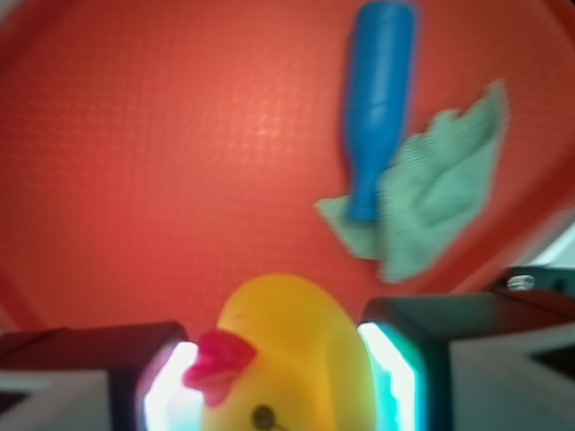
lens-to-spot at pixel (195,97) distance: 190 mm.
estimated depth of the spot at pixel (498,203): 199 mm.
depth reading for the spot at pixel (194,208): 197 mm.
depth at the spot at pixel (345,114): 174 mm.
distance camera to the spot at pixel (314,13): 187 mm.
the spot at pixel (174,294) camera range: 202 mm.
